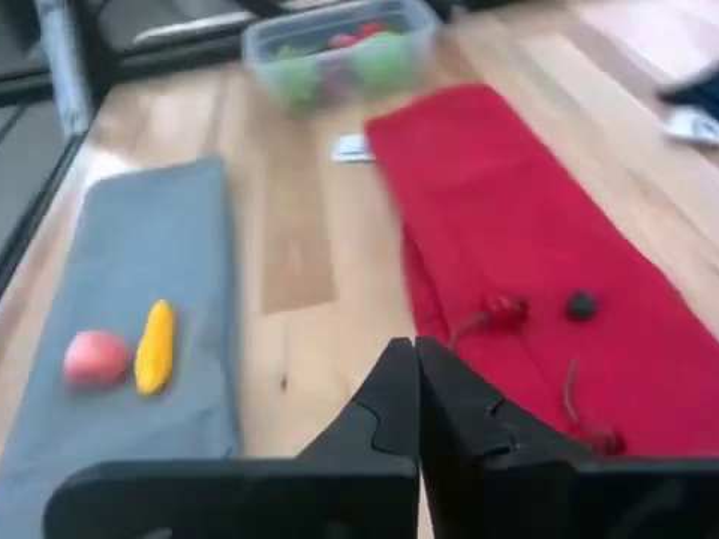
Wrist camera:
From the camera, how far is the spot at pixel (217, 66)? It's roughly 0.569 m from the lens.
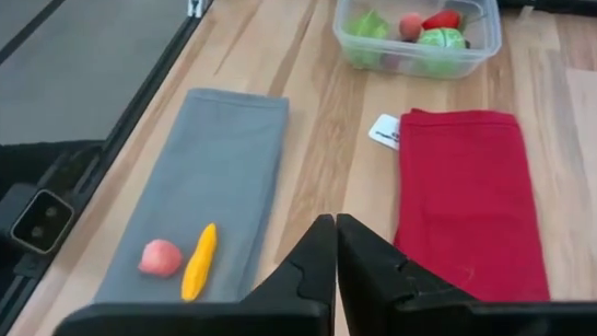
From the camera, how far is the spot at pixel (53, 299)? It's roughly 0.284 m from the lens.
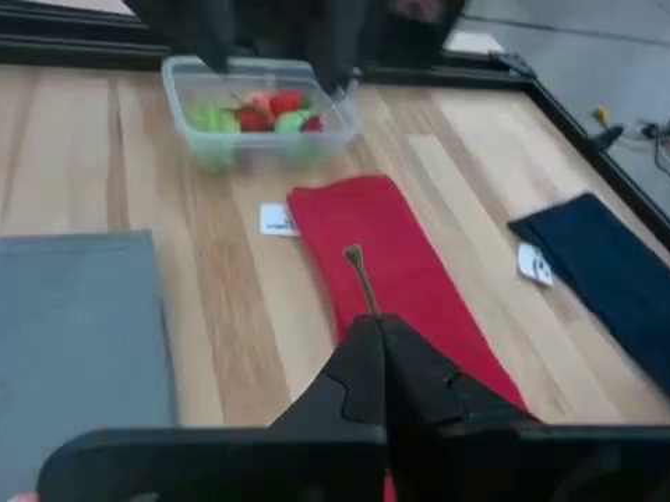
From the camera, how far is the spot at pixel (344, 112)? It's roughly 0.449 m from the lens.
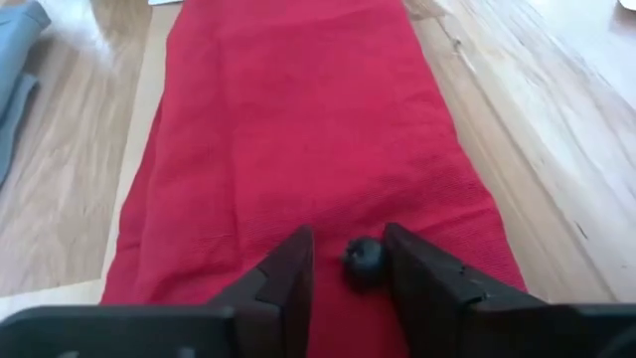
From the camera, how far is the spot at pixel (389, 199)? It's roughly 0.113 m from the lens.
